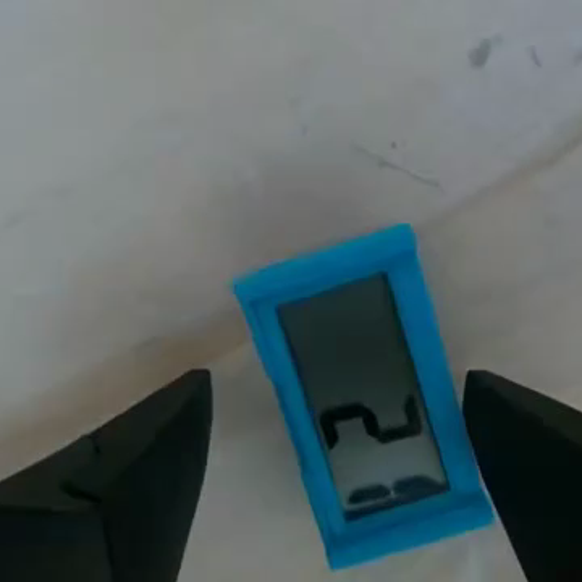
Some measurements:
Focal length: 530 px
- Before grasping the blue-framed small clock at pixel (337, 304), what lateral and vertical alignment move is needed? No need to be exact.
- left by 0.00 meters, then up by 0.02 meters
